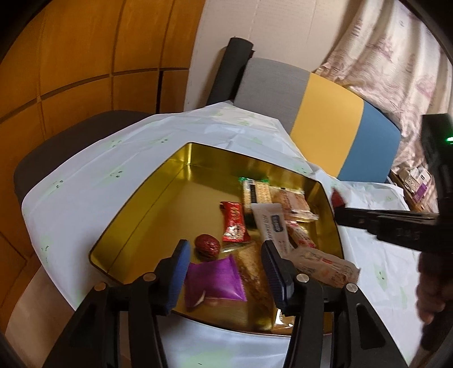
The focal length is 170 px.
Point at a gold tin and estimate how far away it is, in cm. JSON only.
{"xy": [175, 205], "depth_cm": 25.9}
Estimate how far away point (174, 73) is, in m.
0.96
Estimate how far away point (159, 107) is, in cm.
102.0
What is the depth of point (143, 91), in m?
0.80
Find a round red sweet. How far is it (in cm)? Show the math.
Position in the image: (206, 244)
Endpoints: (194, 241), (219, 250)
Span in pixels = √((219 − 194)² + (250 − 241)²) = 27 px
Actual span ≈ 3.2 cm
Depth = focal length × actual span / span in pixels = 170 × 3.2 / 27 = 20.1 cm
